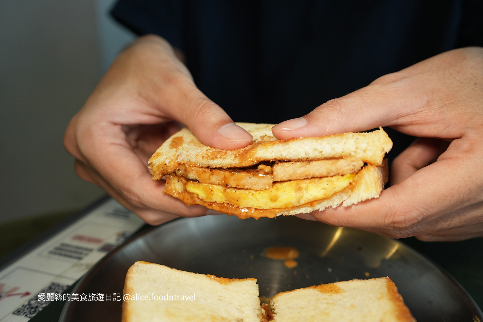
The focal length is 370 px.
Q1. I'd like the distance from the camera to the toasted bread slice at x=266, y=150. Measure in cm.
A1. About 15.7 centimeters

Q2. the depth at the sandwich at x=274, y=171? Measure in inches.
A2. About 6.2 inches

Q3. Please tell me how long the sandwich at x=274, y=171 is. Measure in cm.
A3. About 10.1 centimeters

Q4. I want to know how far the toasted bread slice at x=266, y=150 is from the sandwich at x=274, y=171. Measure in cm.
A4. About 1.0 centimeters

